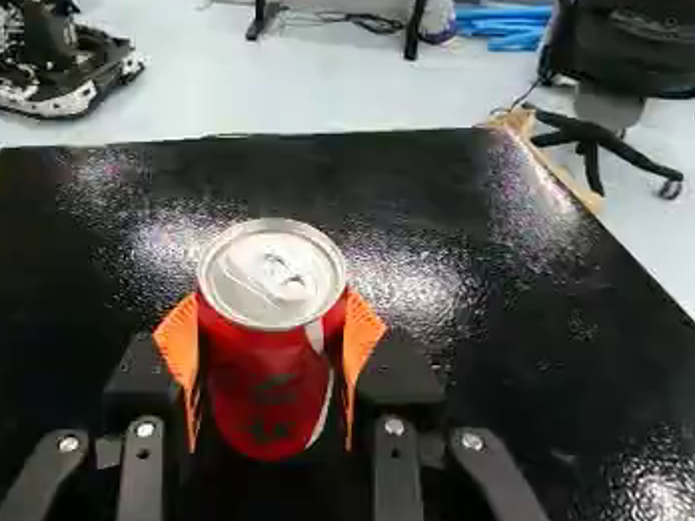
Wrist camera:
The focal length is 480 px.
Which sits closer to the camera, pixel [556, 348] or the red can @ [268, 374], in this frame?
The red can @ [268, 374].
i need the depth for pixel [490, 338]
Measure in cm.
Approx. 29.7 cm.
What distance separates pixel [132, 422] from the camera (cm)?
Approx. 12.1 cm.
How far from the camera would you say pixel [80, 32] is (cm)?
Approx. 193.3 cm.
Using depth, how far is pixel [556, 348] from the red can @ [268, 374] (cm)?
Approx. 19.7 cm.
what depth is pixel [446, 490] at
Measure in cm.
Approx. 12.6 cm.
